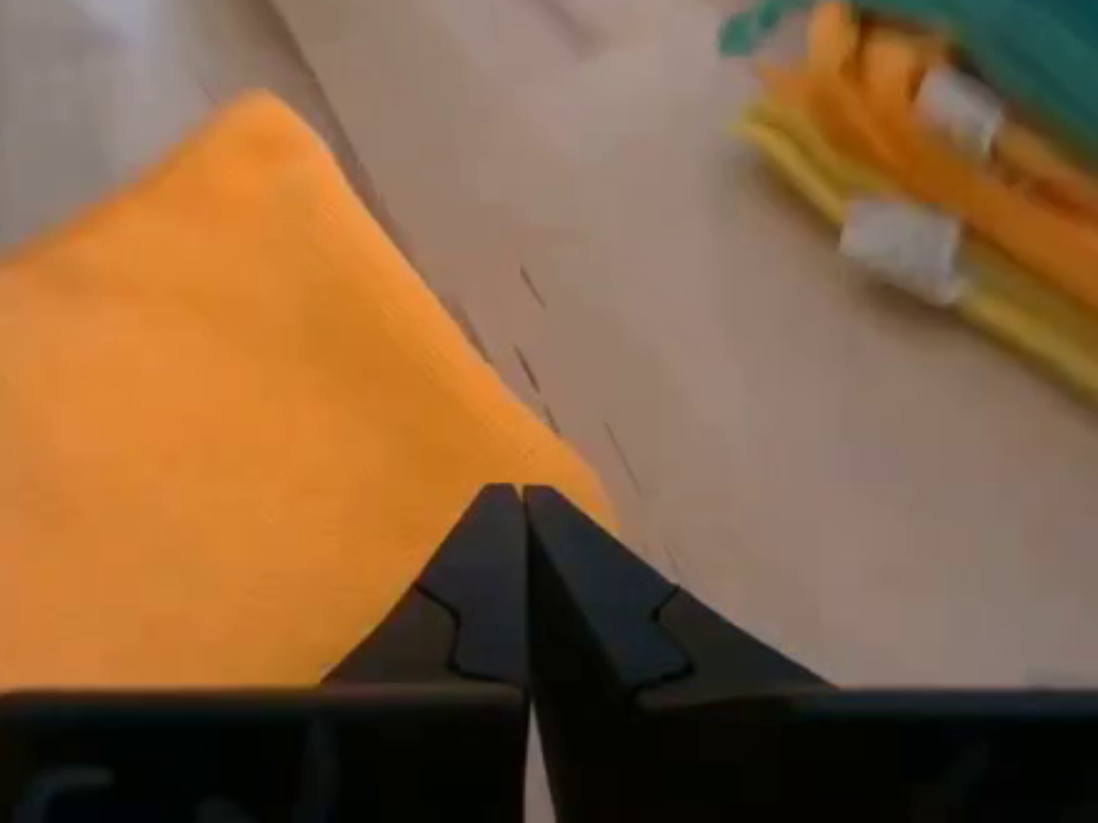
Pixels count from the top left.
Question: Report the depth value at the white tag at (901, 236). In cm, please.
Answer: 14.9

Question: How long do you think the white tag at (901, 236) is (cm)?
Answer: 2.1

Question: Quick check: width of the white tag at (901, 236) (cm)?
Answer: 1.5

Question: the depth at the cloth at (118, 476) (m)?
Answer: 0.158

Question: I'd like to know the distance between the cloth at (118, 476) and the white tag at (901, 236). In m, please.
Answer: 0.155

